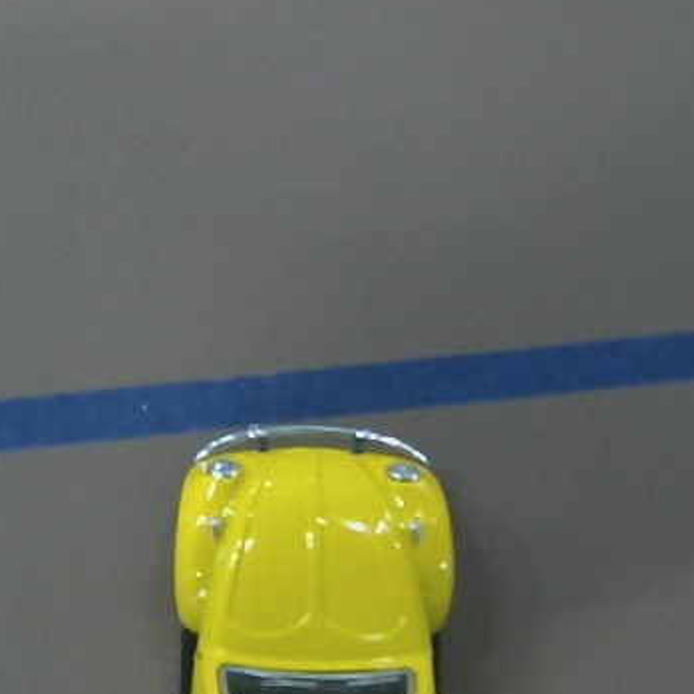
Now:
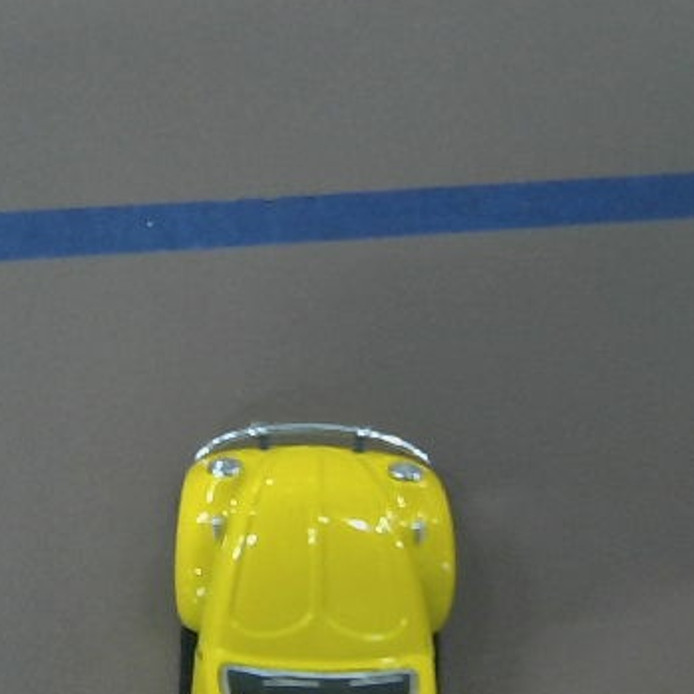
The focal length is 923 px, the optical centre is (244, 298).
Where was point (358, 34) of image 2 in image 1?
[354, 195]
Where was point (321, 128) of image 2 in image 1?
[318, 296]
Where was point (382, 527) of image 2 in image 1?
moved
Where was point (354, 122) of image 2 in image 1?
[352, 288]
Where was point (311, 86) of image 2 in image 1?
[307, 252]
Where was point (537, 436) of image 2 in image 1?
[549, 618]
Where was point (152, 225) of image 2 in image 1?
[146, 407]
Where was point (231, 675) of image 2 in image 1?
moved
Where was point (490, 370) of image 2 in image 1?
[498, 549]
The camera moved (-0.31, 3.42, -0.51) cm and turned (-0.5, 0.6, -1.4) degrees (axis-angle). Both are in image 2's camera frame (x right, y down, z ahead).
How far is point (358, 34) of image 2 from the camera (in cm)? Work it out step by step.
In image 1: (354, 195)
Lens distortion: small
Without the rotation = (354, 195) rotated by (0.5, -0.6, 1.4) degrees = (347, 190)
Parallax in y = 190 - 34 = 156 px
Pixels from centre = 190 - 298 = -108 px
Depth = (focal length · move down - pixels from centre · move ahead) / parallax = (923 · 3.42 - (-108) · (-0.51)) / 156 = (3156.66 - 55.08) / 156 = 3101.58 / 156 = 19.9 cm
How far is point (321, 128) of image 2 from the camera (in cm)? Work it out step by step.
In image 1: (318, 296)
Lens distortion: small
Without the rotation = (318, 296) rotated by (0.5, -0.6, 1.4) degrees = (308, 290)
Parallax in y = 290 - 128 = 162 px
Pixels from centre = 290 - 298 = -8 px
Depth = (focal length · move down - pixels from centre · move ahead) / parallax = (923 · 3.42 - (-8) · (-0.51)) / 162 = (3156.66 - 4.08) / 162 = 3152.58 / 162 = 19.5 cm
